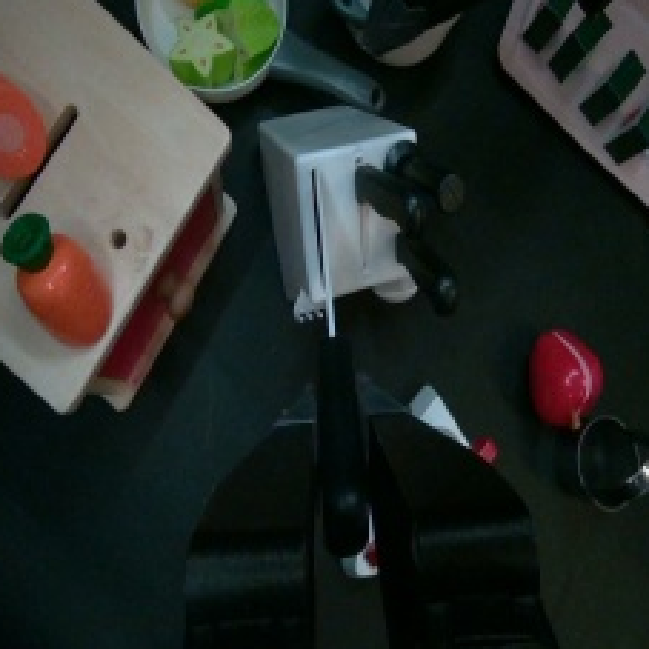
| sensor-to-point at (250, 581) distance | 2.7 inches. |
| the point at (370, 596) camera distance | 13.9 inches. |
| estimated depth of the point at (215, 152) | 9.9 inches. |
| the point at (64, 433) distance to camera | 13.0 inches. |
